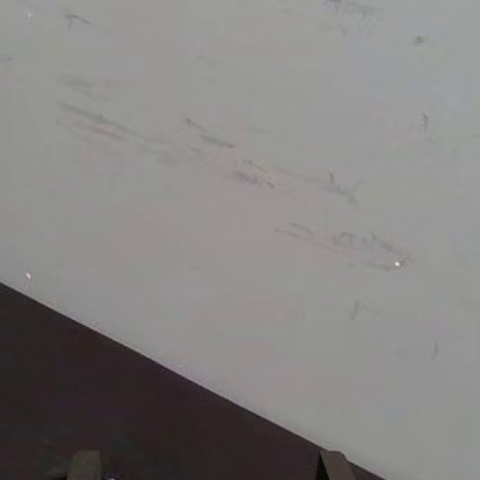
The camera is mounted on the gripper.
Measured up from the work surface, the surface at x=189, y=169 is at 15 centimeters.
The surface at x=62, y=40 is 20 centimeters above the work surface.
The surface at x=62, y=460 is 0 centimeters above the work surface.
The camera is 24 centimeters above the work surface.
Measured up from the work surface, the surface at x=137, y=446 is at 0 centimeters.
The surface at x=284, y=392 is 2 centimeters above the work surface.
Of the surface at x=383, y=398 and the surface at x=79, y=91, the surface at x=79, y=91 is higher.
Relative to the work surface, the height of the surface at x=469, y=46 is 29 centimeters.
